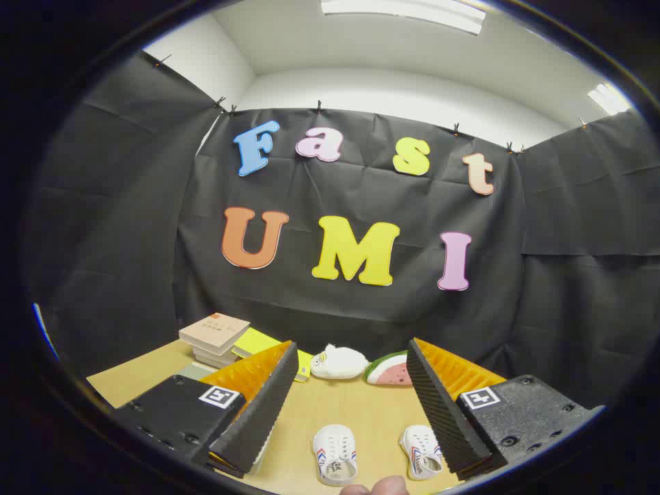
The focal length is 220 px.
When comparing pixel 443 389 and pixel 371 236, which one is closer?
pixel 443 389

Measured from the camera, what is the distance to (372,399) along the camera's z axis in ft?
1.609

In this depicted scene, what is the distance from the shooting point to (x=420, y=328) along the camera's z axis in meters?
0.845

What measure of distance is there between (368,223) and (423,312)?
495mm

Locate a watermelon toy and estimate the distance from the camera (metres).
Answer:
[389,370], 0.571 metres

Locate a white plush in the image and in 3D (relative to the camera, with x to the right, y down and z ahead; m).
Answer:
[339,361], at (0.021, 0.411, 0.609)

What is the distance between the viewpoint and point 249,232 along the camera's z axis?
3.066 ft

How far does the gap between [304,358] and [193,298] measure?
2.221ft

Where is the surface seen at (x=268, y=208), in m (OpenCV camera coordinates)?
(-0.272, -0.194, 0.934)

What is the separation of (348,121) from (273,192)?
545 millimetres

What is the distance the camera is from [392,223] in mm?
884

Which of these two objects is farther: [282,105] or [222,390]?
[282,105]

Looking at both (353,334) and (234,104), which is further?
(234,104)

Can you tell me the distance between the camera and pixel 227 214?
0.949 meters

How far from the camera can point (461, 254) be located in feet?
2.769

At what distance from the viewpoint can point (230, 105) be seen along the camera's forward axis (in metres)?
1.006

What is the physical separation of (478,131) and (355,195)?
0.888 metres

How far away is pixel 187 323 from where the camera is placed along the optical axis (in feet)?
3.039

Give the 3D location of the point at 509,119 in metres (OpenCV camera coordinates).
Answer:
(1.173, -1.040, 0.847)
